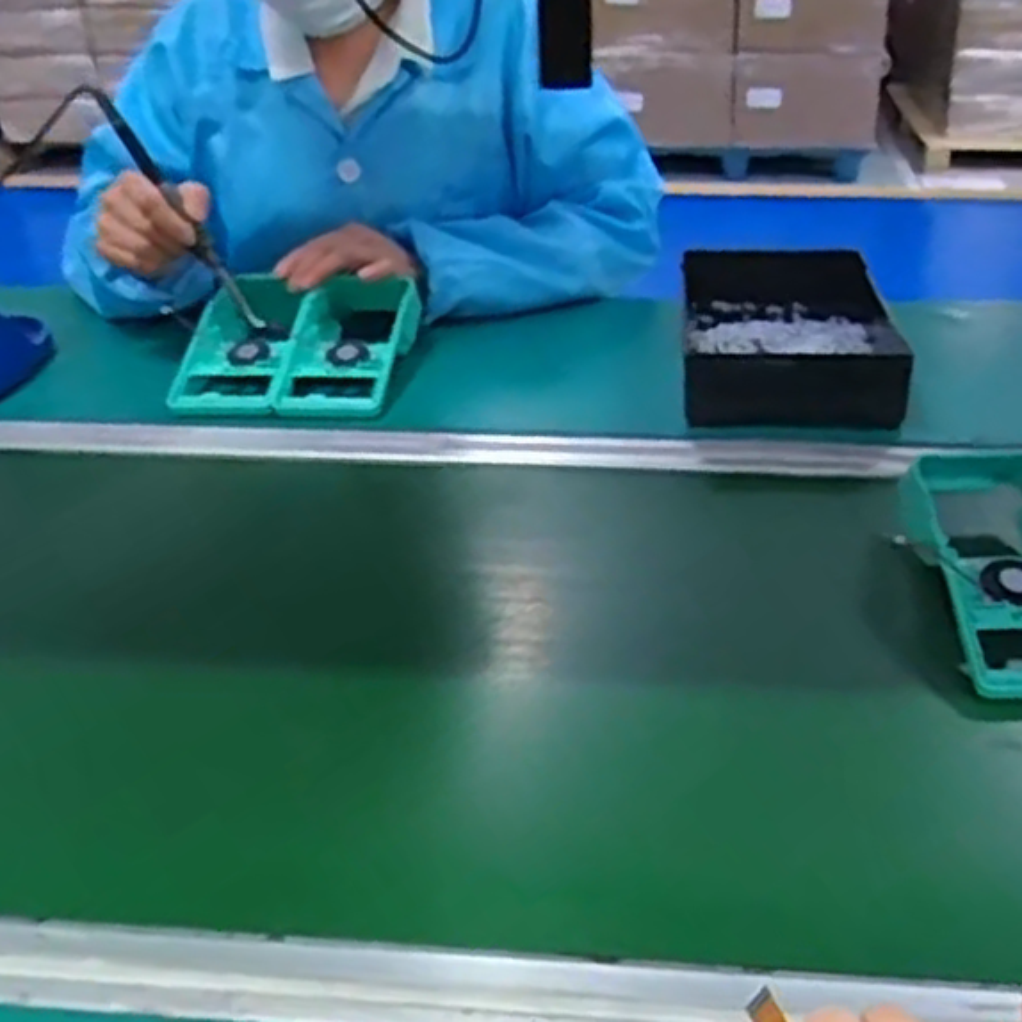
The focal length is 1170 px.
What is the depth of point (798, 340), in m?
0.909
